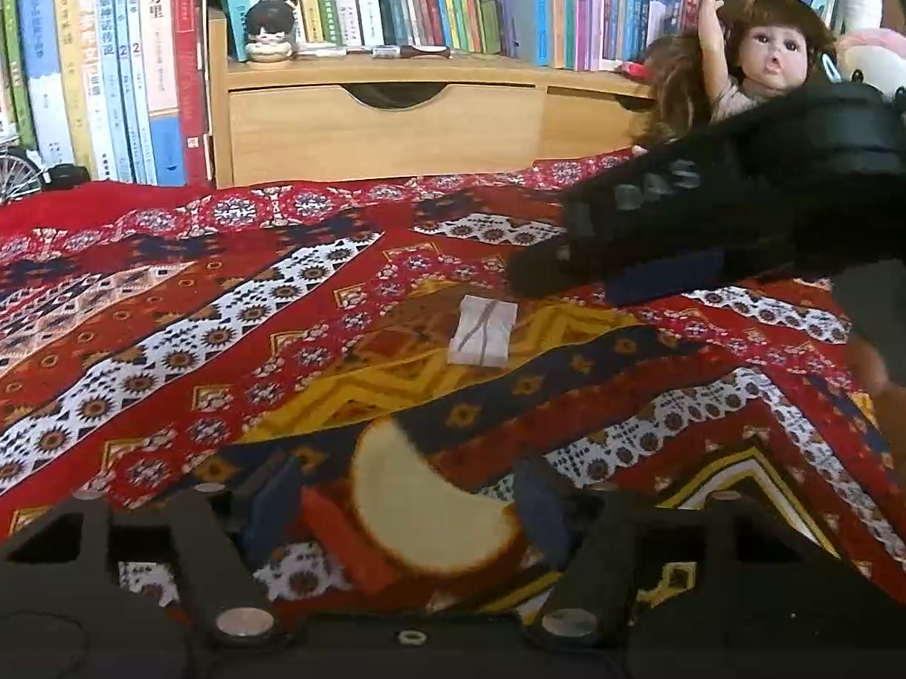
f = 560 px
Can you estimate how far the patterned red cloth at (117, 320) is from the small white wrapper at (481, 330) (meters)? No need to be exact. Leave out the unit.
0.18

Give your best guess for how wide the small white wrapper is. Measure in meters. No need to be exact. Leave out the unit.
0.03

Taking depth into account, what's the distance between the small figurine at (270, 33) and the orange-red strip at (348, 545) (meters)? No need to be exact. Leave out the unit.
0.32

